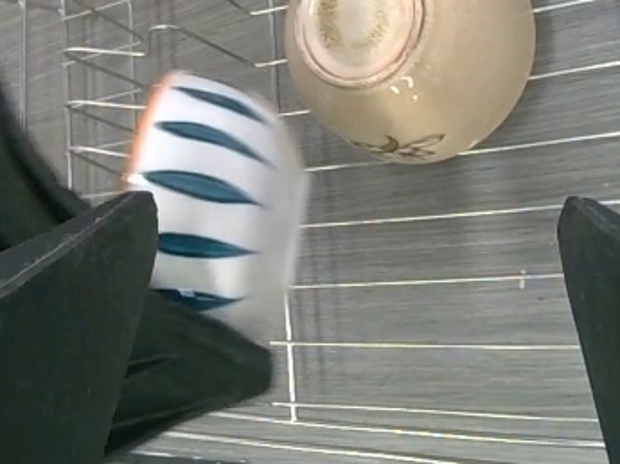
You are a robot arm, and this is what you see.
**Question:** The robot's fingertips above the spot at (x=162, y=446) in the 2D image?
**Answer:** Yes.

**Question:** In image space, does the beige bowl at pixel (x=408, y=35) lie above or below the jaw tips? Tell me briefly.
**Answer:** The beige bowl at pixel (x=408, y=35) appears above the jaw tips in the 2D image.

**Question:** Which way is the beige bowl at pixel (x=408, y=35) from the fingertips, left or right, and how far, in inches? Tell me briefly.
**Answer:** From here, 0.7 inches right.

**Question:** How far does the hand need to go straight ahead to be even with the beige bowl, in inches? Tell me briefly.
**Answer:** About 4.8 inches.

